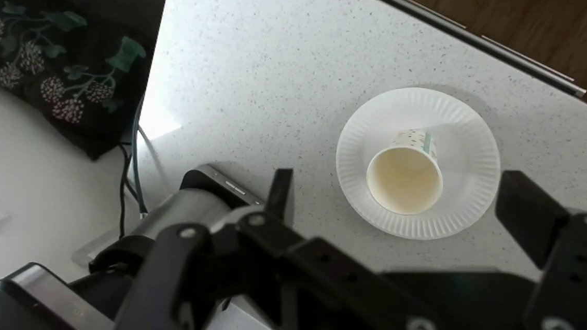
Q: I'm curious how wide the white paper plate is. Measure in mm.
A: Probably around 220 millimeters.
Q: How much distance lies between the white paper plate at column 409, row 108 and the speckled paper cup at column 405, row 178, point to point in mm?
A: That's roughly 99 millimeters.
